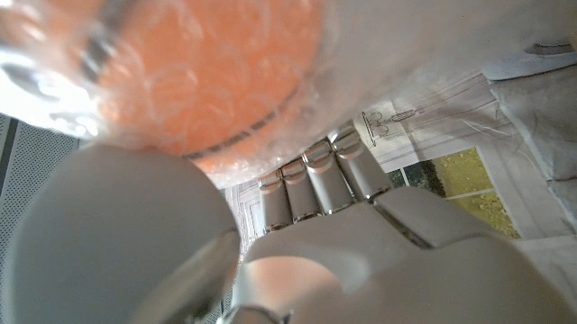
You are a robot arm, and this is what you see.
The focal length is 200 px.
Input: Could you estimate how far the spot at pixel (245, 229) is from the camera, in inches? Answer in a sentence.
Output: The spot at pixel (245, 229) has a depth from the camera of 24.5 inches.
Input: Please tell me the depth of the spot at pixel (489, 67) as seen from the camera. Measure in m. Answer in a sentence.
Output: The camera sees the spot at pixel (489, 67) at a depth of 0.386 metres.
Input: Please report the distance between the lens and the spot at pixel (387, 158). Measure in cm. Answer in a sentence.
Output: The range from the camera to the spot at pixel (387, 158) is 43.4 centimetres.
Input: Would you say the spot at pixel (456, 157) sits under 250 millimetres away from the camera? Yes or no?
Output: No
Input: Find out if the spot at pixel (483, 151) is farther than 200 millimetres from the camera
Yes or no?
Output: Yes
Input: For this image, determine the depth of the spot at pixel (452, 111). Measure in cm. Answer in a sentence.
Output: Seen from the camera, the spot at pixel (452, 111) lies at a depth of 40.6 centimetres.
